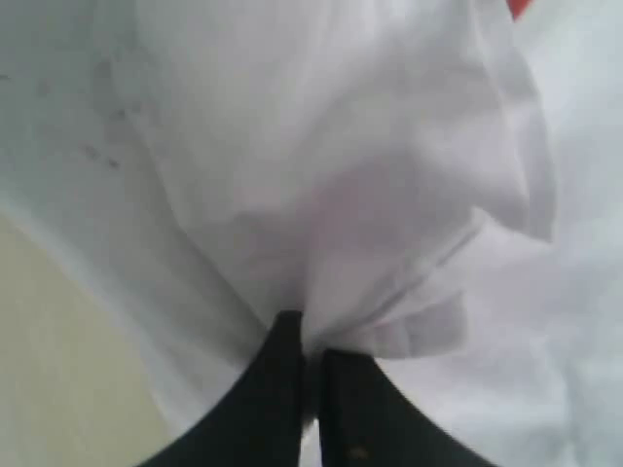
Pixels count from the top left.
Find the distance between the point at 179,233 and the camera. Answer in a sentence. It's about 12.8 cm away.
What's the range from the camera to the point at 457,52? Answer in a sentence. That's 11.9 cm.
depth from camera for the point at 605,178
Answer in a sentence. I'd say 12.1 cm.
